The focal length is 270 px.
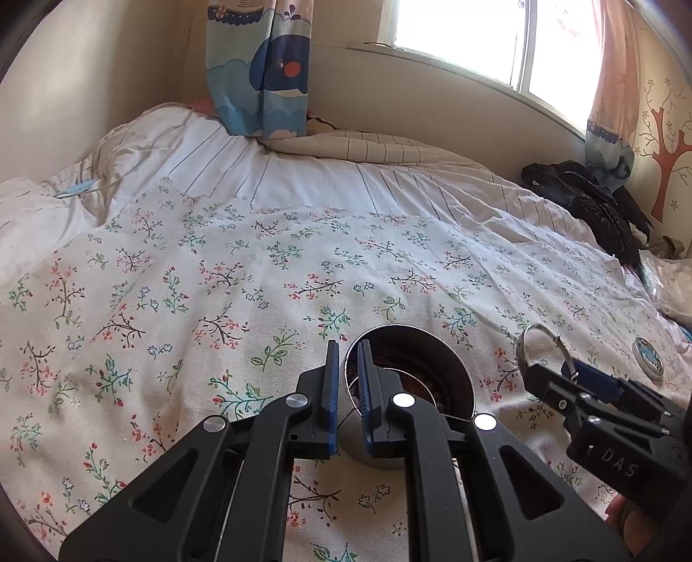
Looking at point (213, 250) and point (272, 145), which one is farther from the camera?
point (272, 145)

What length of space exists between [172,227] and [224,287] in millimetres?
203

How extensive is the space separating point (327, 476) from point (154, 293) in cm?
22.3

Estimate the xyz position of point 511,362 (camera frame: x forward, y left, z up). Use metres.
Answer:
(0.213, -0.163, -0.078)

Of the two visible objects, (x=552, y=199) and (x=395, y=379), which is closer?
(x=395, y=379)

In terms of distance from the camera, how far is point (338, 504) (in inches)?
4.84

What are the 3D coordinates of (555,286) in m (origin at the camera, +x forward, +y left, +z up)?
(0.334, -0.344, -0.008)

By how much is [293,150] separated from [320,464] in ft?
2.536

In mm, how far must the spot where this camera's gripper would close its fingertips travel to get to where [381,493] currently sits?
108

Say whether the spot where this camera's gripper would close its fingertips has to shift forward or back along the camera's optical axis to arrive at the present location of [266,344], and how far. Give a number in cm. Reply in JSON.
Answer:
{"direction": "forward", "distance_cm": 7.7}

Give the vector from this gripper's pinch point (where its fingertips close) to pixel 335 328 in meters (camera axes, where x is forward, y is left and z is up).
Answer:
(0.104, 0.007, -0.006)

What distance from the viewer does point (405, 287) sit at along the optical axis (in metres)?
0.296

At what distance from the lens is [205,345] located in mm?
189

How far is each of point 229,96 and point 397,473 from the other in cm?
88.1

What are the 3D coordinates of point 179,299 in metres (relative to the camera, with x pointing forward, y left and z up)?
(0.243, 0.173, -0.019)

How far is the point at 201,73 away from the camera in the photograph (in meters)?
0.700

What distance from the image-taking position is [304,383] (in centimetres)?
9.2

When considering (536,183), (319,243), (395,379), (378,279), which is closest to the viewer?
(395,379)

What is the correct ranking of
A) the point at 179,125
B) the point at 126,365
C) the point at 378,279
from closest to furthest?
1. the point at 126,365
2. the point at 378,279
3. the point at 179,125

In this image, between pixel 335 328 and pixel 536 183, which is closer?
pixel 335 328

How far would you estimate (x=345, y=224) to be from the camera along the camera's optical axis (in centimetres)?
41.5

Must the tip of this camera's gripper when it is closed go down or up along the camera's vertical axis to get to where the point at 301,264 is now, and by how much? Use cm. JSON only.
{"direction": "up", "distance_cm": 5.5}

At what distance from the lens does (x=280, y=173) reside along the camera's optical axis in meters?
0.588

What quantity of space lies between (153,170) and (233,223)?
0.804ft

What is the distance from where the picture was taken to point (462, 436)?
2.58 inches

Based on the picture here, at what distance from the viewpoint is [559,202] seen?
0.648 meters

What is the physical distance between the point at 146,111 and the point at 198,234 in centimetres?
57.2
